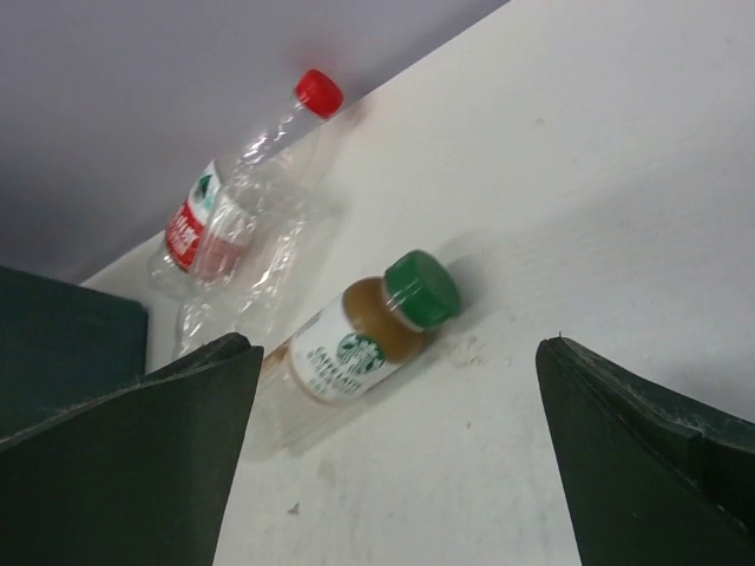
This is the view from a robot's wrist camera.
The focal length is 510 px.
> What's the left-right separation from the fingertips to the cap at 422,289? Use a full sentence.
To be in line with the cap at 422,289, the fingertips should slide 0.4 in to the right.
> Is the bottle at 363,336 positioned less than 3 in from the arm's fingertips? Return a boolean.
False
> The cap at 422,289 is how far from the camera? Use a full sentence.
From the viewpoint of this photo, the cap at 422,289 is 9.9 in away.
